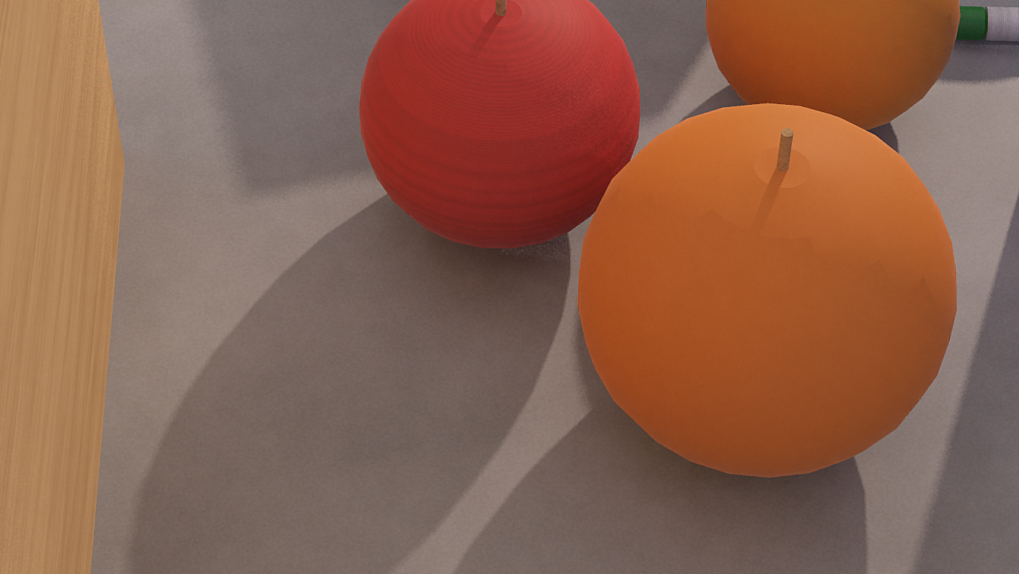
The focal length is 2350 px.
- Which is further into the scene, pixel 31,437 or pixel 636,133?
= pixel 636,133
- What is the distance between the camera and pixel 922,170? Use mm. Digits only.
= 596
- Is the separation between pixel 917,9 and the camera under 1000 mm?
= yes
- Tell me the distance from the camera to pixel 748,37. Use mm. Digits only.
= 572
- If I'm looking through this camera, how far away is pixel 603,159? Use mm. Digits only.
= 545
- What's the camera's distance to pixel 423,465? Use mm. Digits only.
= 532
